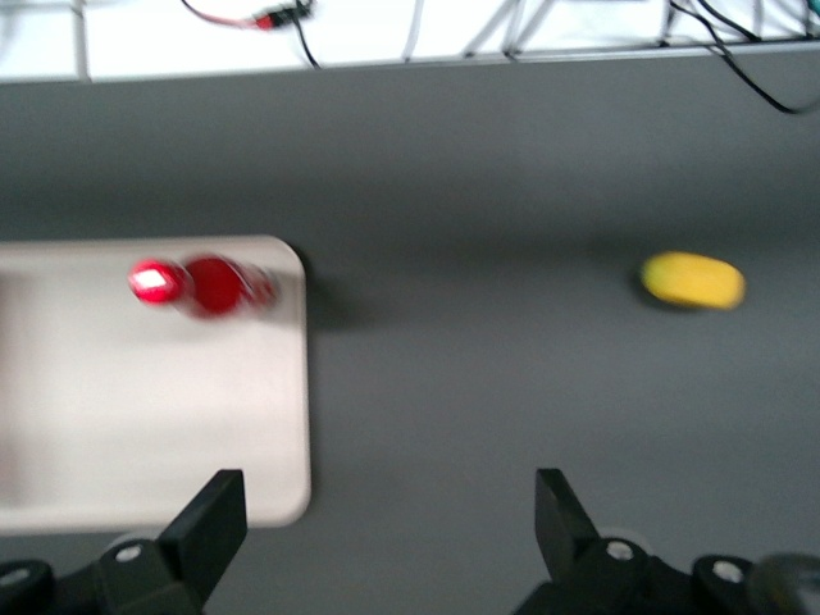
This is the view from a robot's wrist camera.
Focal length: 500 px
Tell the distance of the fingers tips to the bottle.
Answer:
Roughly 23.6 cm.
